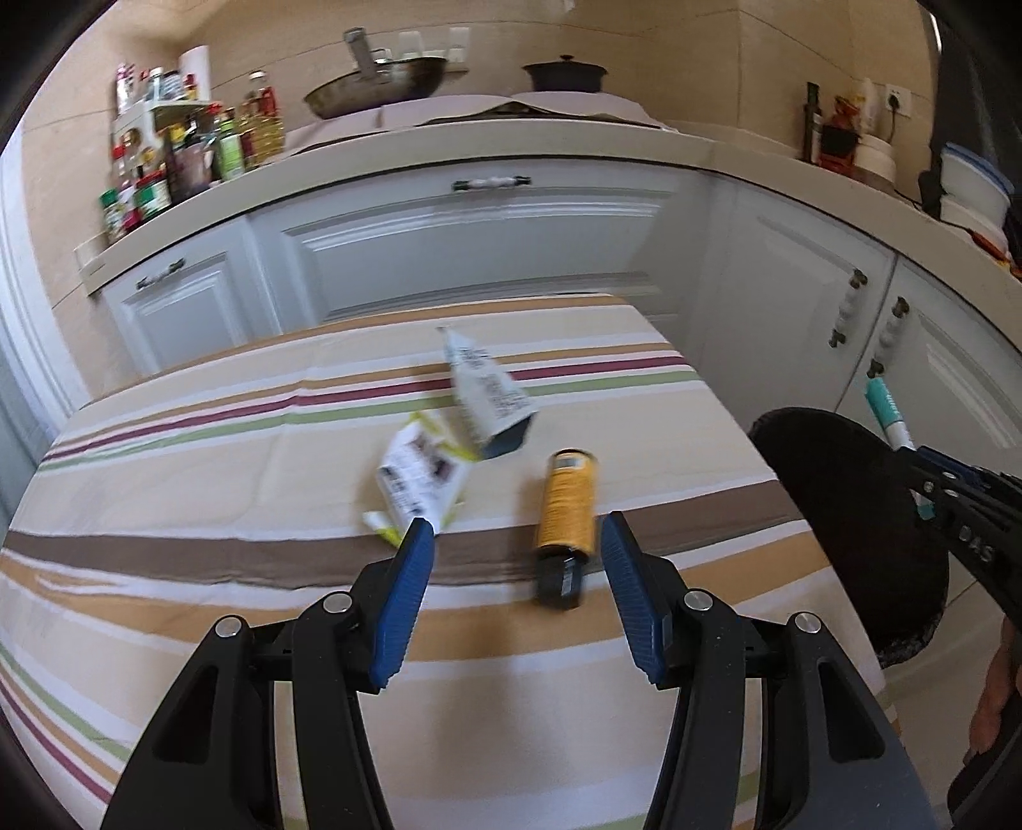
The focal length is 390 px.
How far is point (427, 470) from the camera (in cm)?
16.8
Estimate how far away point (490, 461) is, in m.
0.205
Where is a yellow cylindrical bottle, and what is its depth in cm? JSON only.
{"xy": [566, 511], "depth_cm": 15.5}
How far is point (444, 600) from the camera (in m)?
0.148
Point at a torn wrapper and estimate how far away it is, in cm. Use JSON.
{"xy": [422, 476], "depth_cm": 16.7}
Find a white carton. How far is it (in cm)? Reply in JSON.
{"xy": [489, 390], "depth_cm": 21.4}
